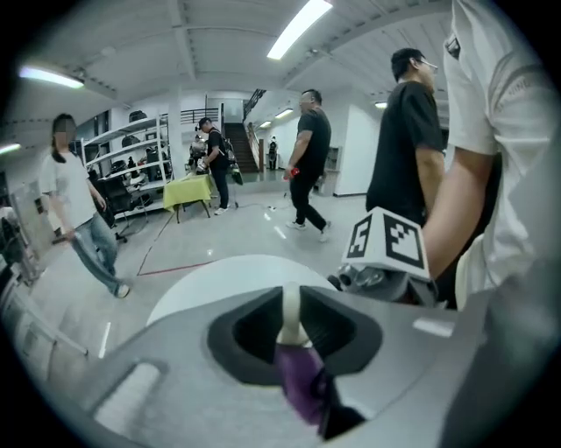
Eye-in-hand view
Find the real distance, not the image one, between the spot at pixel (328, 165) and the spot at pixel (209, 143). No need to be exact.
293 cm.
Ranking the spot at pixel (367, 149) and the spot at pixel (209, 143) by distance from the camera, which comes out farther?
The spot at pixel (367, 149).
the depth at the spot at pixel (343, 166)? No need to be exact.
314 cm.
